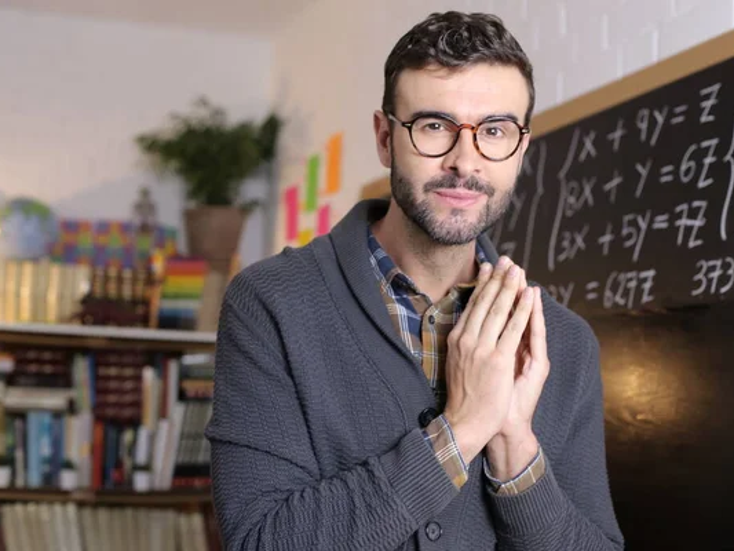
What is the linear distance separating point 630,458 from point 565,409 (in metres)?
0.88

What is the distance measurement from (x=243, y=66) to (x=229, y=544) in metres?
4.34

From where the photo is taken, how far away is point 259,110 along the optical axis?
17.6 ft

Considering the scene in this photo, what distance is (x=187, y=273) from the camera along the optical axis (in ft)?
14.6

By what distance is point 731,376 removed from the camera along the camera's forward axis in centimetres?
198

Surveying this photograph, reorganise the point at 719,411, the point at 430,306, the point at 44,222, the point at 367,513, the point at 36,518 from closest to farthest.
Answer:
the point at 367,513 < the point at 430,306 < the point at 719,411 < the point at 36,518 < the point at 44,222

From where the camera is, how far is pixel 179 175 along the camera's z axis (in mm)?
5154

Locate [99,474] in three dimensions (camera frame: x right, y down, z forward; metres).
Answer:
(-1.04, 0.78, 4.07)

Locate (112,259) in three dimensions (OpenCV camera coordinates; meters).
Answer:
(-1.21, -0.08, 4.94)

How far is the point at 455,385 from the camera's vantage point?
132cm

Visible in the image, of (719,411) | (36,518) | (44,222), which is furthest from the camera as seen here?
(44,222)

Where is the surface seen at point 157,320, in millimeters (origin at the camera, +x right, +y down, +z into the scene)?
(-880, 188, 4372)

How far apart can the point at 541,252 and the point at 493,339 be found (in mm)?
1452

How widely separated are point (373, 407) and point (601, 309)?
1200mm

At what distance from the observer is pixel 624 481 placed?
2295 mm

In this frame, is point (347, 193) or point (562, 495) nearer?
point (562, 495)

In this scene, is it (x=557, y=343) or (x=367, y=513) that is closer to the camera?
(x=367, y=513)

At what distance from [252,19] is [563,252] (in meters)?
2.91

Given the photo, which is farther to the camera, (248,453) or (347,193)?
(347,193)

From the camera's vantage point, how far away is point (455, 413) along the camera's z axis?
130 centimetres

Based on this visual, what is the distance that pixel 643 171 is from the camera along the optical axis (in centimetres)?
232

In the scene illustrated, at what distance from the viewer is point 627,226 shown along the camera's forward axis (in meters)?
2.36

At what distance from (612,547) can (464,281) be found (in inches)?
16.8
